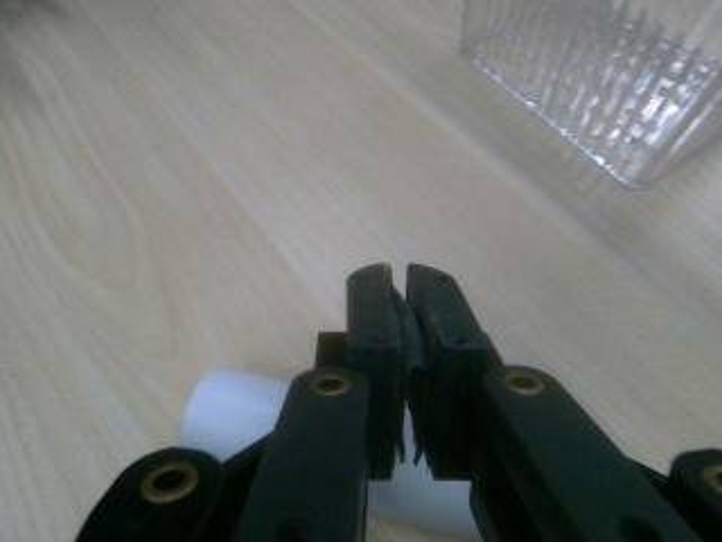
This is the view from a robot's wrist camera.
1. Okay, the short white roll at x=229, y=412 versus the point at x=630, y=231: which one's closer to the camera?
That's the short white roll at x=229, y=412.
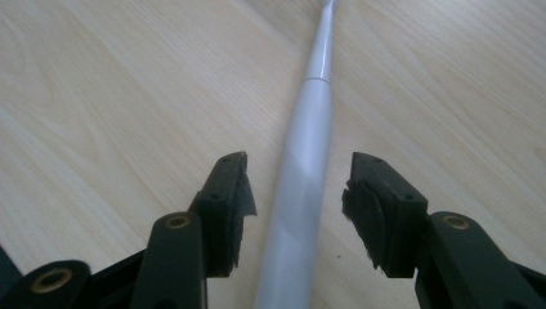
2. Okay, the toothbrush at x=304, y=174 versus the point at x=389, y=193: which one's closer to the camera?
That's the point at x=389, y=193.
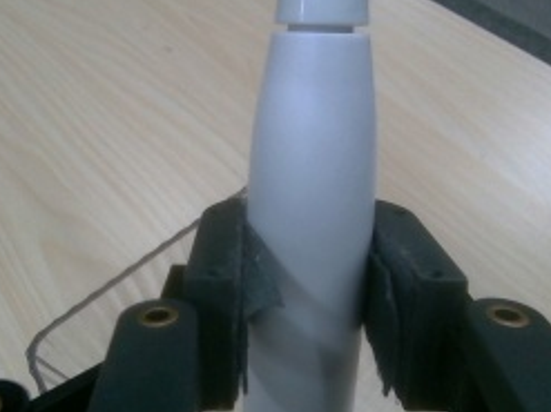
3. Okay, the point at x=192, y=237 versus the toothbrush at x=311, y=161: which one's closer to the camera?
That's the toothbrush at x=311, y=161.
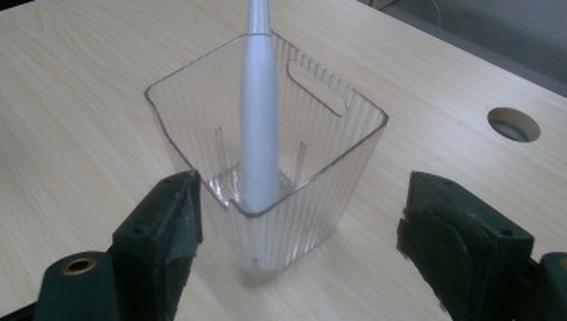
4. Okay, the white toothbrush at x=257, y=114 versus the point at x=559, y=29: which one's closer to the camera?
That's the white toothbrush at x=257, y=114.
